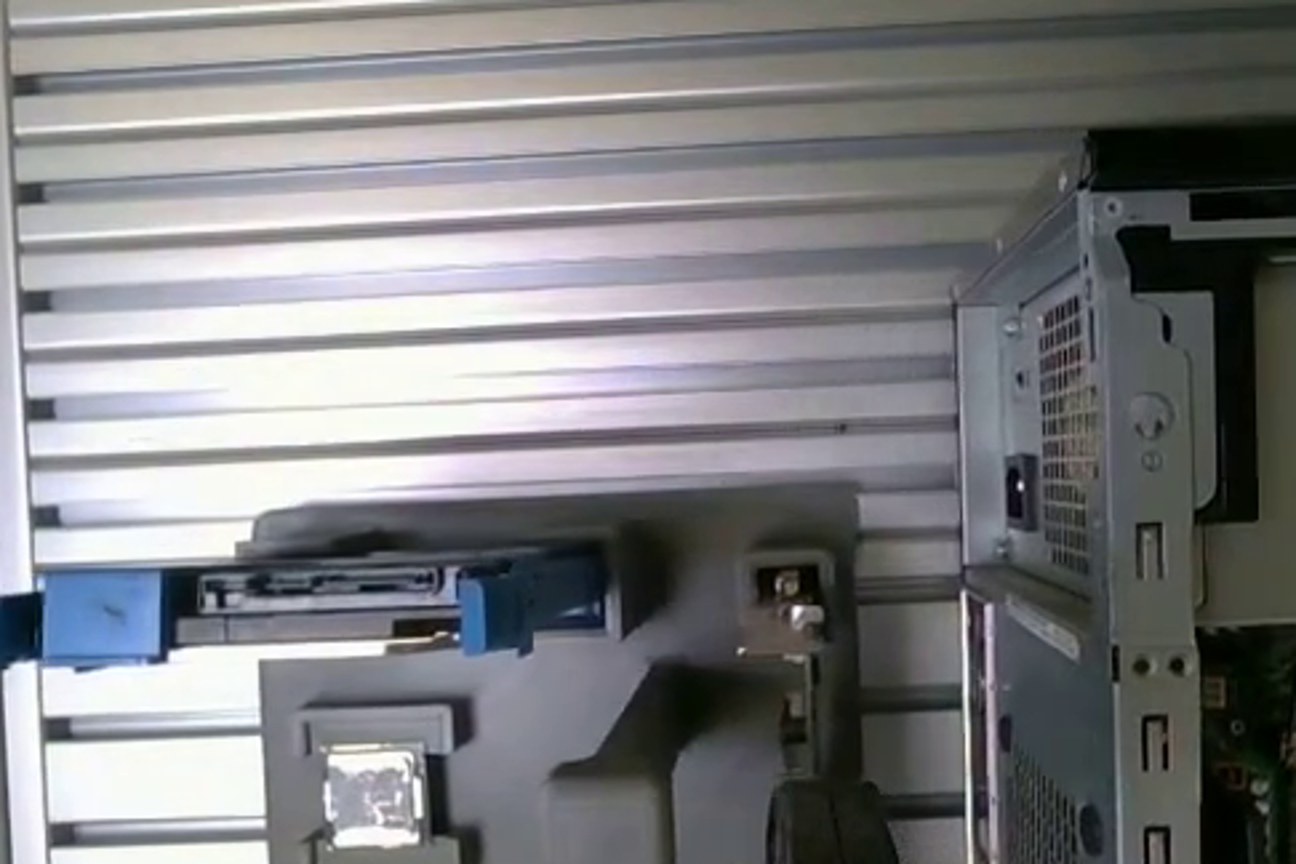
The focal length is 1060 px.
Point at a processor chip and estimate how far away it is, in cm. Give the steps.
Pixel: (374, 782)
Edge pixels: (374, 745), (374, 849)
Apparent size = 849 − 745 = 104 px
Physical size ≈ 3.7 cm
Depth = focal length × physical size ÷ apparent size = 1060 × 3.7 ÷ 104 = 37.7 cm
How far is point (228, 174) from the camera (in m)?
0.383
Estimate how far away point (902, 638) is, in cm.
37.7
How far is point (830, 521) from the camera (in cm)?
37.5
